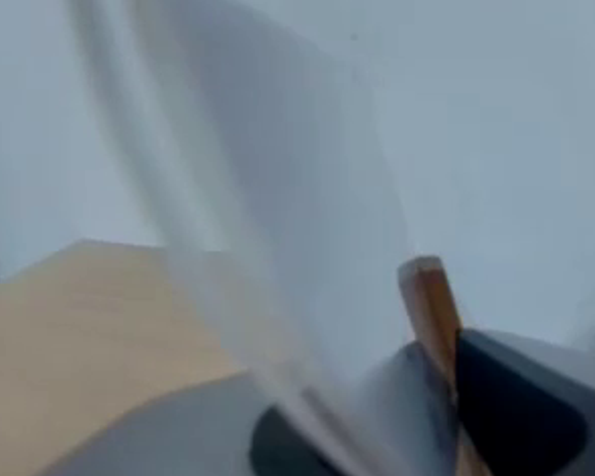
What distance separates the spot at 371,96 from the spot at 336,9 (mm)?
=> around 227 millimetres
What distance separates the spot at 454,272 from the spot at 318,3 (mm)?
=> around 775 millimetres
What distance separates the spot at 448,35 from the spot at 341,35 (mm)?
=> around 263 millimetres
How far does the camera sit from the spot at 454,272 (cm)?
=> around 75.7 centimetres
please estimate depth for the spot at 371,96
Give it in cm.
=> around 65.5 centimetres
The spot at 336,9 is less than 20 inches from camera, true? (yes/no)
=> no
